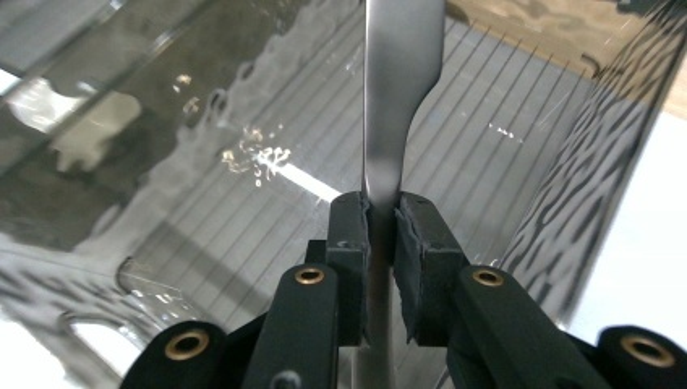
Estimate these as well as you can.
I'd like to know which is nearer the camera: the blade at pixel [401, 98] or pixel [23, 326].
The blade at pixel [401, 98]

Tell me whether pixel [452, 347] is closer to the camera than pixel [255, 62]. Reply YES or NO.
YES

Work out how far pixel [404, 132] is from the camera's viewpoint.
10cm

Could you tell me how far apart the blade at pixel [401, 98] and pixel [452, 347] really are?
6cm

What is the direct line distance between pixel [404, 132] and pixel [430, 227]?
3cm

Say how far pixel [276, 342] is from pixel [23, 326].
18cm

